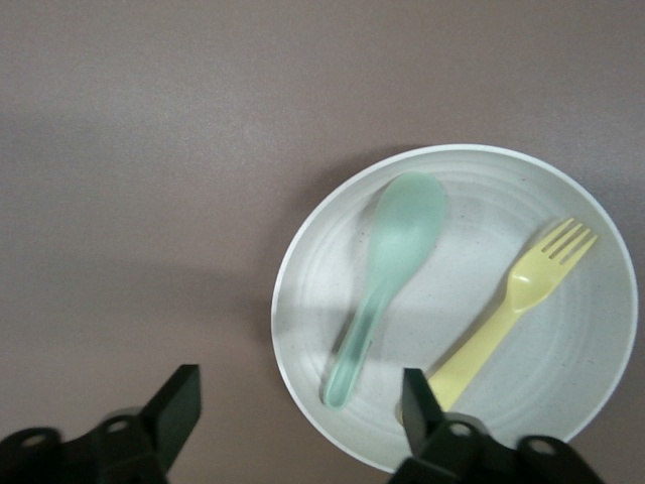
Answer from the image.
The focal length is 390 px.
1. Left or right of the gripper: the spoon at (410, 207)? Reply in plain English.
With respect to the fingers, the spoon at (410, 207) is located on the right.
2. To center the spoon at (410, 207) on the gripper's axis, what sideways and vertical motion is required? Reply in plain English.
The in-plane displacement from the gripper axis to the spoon at (410, 207) amounts to 0.056 metres to the right and 0.079 metres up.
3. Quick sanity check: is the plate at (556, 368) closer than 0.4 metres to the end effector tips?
yep
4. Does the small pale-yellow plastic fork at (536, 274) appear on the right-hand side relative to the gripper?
yep
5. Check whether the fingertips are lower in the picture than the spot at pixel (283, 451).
Nope.
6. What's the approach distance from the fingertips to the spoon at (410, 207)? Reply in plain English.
The forward distance from the fingertips along the approach axis to the spoon at (410, 207) is 0.056 metres.
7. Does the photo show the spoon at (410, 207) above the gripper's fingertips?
Yep.
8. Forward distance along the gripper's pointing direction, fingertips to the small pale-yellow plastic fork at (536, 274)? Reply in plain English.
Only counting the approach direction, the small pale-yellow plastic fork at (536, 274) is forward of the fingertip plane by 0.064 metres.
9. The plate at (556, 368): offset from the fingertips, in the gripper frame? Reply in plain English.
The fingertips will meet the plate at (556, 368) after a gripper-frame move of 0.153 metres to the right, 0.020 metres down and 0.074 metres forward.
